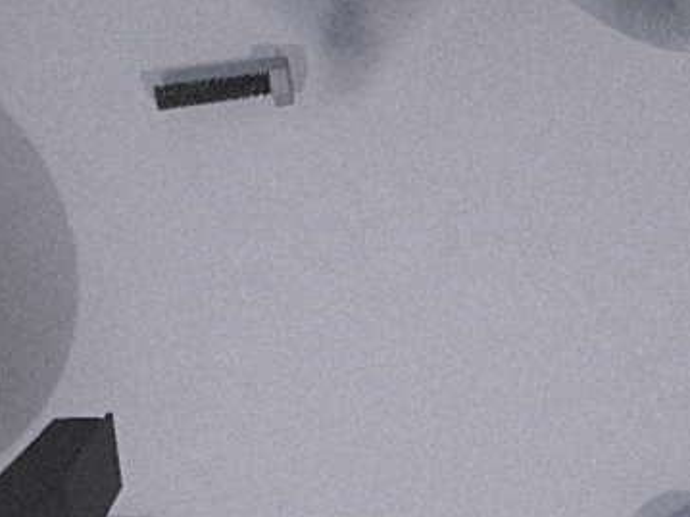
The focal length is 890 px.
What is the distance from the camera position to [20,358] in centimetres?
21.5

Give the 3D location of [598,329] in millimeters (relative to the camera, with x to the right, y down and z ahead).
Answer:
(64, 18, 219)

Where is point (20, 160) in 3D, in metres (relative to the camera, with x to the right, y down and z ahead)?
(-0.073, -0.022, 0.206)

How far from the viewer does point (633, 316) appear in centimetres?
21.9

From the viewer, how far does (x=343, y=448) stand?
0.223 metres

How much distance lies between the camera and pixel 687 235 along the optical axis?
0.215 metres

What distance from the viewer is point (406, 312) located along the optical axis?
21.6cm

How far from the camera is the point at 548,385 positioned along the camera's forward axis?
8.74 inches

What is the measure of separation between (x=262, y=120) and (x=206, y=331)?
5.2cm

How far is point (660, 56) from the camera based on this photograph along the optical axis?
206 millimetres

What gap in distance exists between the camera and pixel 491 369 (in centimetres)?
22.0

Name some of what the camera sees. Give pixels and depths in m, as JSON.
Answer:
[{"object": "bolt", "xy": [229, 89], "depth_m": 0.197}]
